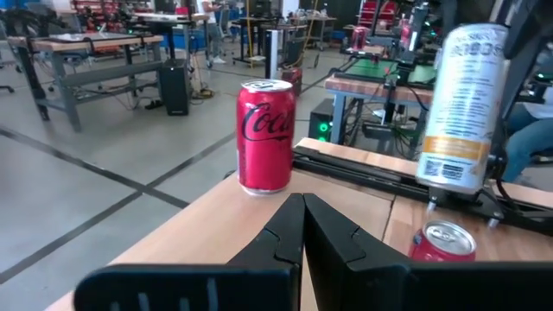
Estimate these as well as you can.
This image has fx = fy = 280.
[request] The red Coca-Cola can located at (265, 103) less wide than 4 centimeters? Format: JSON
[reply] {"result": false}
